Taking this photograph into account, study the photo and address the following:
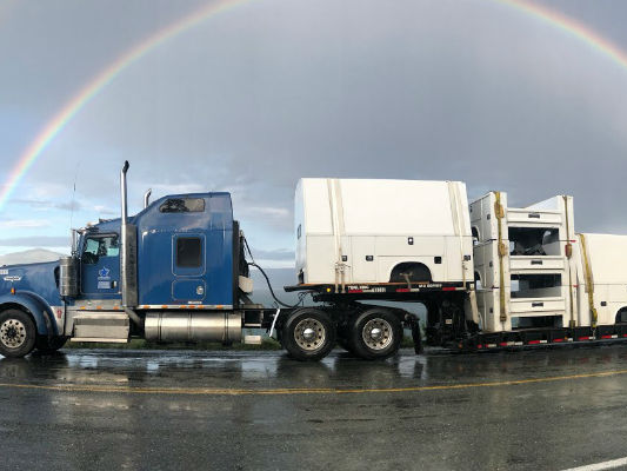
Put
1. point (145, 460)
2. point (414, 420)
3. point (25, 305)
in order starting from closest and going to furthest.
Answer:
point (145, 460), point (414, 420), point (25, 305)

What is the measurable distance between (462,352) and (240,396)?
24.7 ft

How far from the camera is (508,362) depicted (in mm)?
12438

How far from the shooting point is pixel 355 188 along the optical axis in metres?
13.3

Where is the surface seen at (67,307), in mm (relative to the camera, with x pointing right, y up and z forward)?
(-5653, -1668, 13242)

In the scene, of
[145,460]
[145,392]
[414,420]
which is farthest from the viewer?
[145,392]

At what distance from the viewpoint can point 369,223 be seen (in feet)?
43.1

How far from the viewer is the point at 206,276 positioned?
42.7 ft

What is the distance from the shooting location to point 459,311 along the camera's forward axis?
1403 centimetres

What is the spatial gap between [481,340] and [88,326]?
928cm

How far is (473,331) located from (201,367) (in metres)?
6.78

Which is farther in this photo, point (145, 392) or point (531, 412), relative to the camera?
point (145, 392)

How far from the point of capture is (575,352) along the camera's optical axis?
45.7 feet

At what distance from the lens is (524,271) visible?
1384 centimetres

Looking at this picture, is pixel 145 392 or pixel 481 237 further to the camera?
pixel 481 237

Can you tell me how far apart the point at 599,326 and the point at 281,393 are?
32.2 feet

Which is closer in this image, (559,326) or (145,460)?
(145,460)

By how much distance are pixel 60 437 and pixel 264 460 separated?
2455mm

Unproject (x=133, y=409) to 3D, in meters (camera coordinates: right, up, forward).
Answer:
(-2.43, -2.35, 7.75)

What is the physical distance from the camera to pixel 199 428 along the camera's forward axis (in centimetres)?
670

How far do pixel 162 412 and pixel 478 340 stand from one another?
338 inches

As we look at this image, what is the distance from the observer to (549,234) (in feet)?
48.2

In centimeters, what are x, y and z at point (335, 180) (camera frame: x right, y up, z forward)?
(54, 130, 1332)
